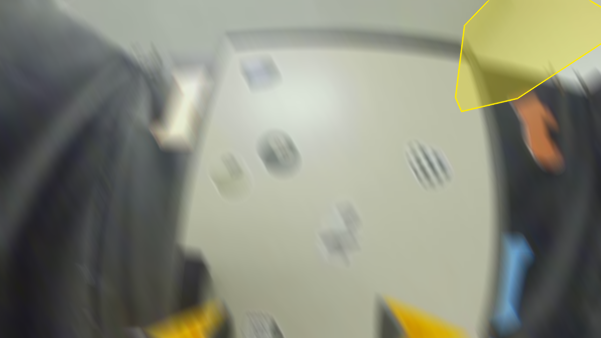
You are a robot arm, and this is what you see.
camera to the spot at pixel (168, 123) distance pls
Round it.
about 94 cm
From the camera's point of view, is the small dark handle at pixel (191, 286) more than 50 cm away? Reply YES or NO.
NO
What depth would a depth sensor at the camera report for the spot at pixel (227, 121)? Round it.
about 36 cm
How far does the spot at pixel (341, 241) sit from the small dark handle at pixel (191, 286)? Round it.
about 17 cm
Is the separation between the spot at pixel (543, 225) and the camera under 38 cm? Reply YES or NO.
NO
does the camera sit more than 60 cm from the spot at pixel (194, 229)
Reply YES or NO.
NO
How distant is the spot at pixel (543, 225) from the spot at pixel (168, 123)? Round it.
about 134 cm
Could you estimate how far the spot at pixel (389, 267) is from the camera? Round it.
about 27 cm
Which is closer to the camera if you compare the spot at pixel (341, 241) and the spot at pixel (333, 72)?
the spot at pixel (341, 241)
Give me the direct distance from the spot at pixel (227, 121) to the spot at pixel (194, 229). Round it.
about 16 cm
